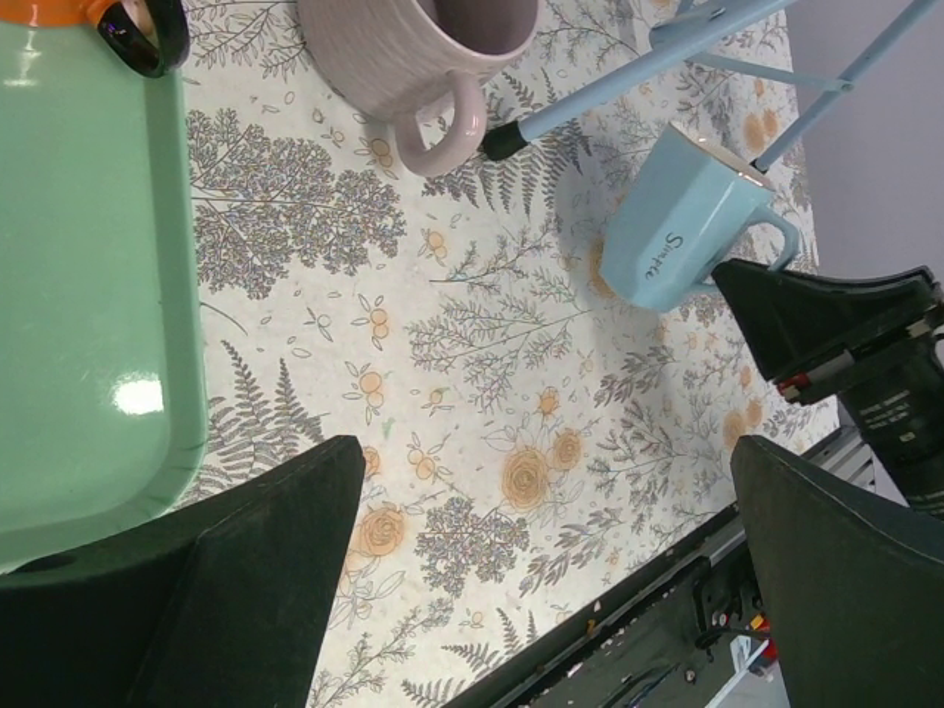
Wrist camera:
Question: Should the camera pan left to bring the tray @ (68, 387) to the centre of the shot?
1) yes
2) no
Answer: 1)

Question: If this image were split down the middle into two tiles, which tile would lack the part of the tray @ (68, 387), left or right?
1) right
2) left
Answer: 1)

